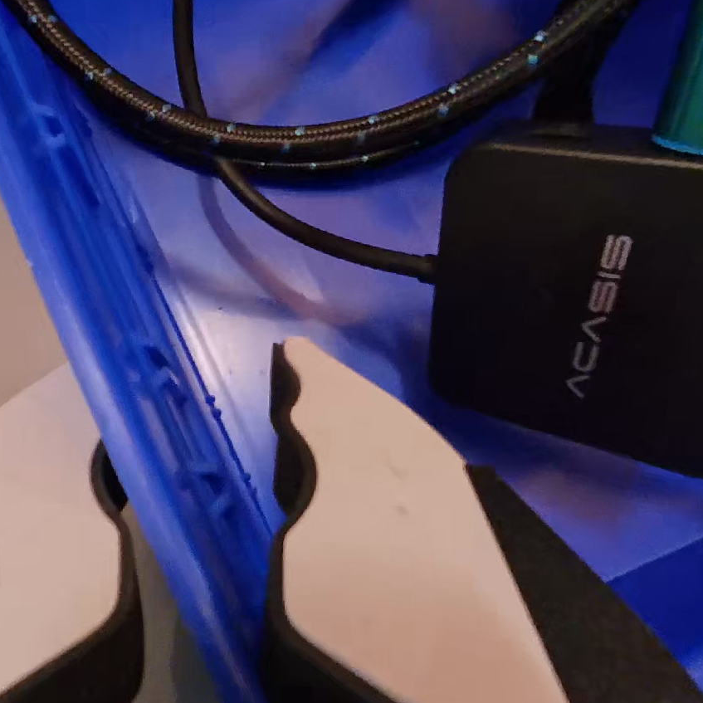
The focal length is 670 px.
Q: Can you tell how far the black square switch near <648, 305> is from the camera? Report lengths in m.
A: 0.128
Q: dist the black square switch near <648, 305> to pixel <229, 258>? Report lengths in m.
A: 0.106
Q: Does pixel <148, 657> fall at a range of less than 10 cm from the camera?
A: no
